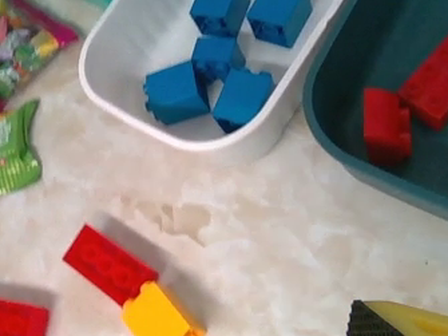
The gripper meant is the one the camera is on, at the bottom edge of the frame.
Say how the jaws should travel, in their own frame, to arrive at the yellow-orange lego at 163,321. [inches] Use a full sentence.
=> Move 0.3 inches to the right, 7.0 inches down and 6.8 inches forward.
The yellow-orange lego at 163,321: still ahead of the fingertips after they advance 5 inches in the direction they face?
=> yes
